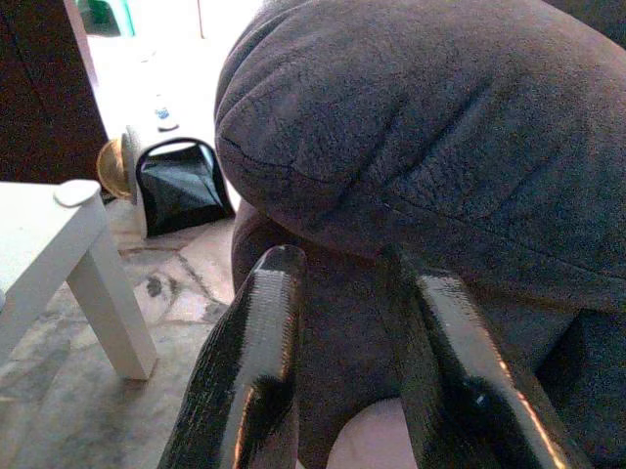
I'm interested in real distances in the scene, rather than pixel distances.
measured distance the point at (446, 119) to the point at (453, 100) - 0.8 cm.
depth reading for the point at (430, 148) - 14.8 cm.
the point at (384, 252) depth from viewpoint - 10.0 cm.
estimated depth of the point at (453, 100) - 14.6 cm.
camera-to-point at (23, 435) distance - 63.3 cm.
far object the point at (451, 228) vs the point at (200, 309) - The point at (200, 309).
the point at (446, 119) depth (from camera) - 14.7 cm.
